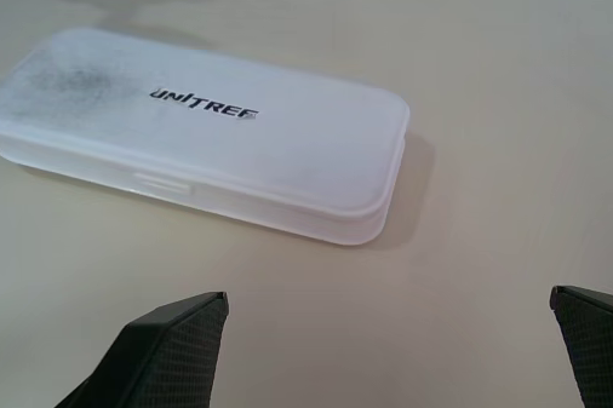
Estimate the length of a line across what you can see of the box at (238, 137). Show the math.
True size ≈ 17.0 cm
Edges: (2, 81), (396, 175)
Size in pixels = sqrt((396 - 2)^2 + (175 - 81)^2) = 405 px
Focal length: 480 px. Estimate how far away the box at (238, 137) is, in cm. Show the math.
Distance from the camera = focal length * true size / size in pixels = 480 * 17.0 / 405 = 20.1 cm
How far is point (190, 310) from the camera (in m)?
0.084
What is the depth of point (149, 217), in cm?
20.2
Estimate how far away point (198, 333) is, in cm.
8.4
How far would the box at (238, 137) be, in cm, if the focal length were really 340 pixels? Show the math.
Distance from the camera = focal length * true size / size in pixels = 340 * 17.0 / 405 = 14.3 cm
